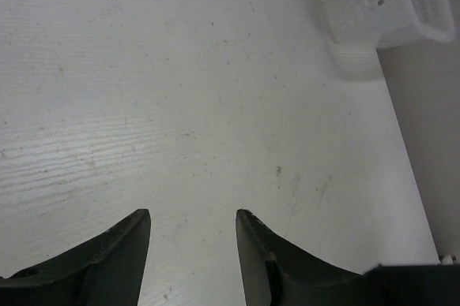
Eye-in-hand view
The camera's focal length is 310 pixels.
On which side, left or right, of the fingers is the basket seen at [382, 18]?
Right.
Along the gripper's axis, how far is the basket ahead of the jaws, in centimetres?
Approximately 32.6cm.
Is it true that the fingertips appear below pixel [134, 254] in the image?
No.
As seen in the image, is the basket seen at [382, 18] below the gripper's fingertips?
No.
